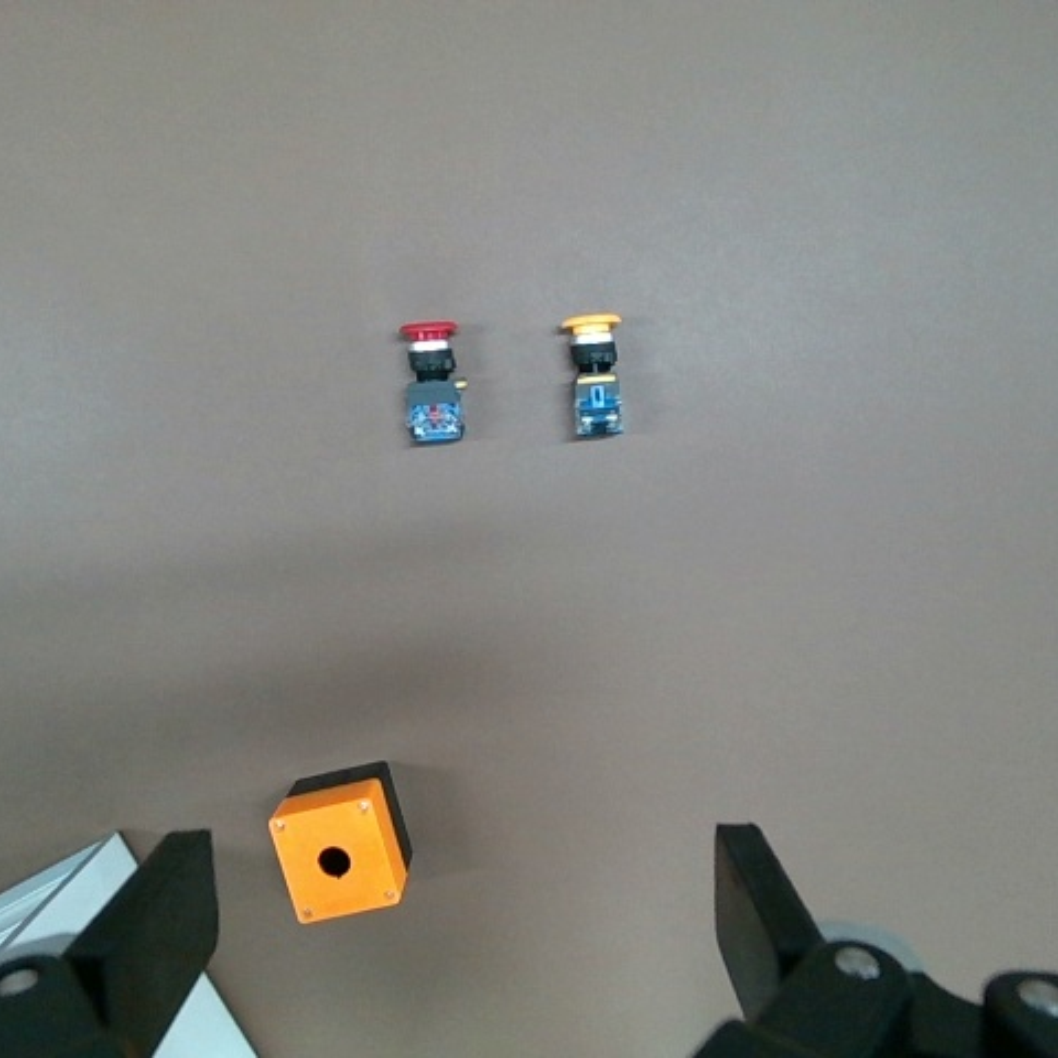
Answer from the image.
Is the orange box at column 336, row 827's width under 40mm? Return a boolean.

false

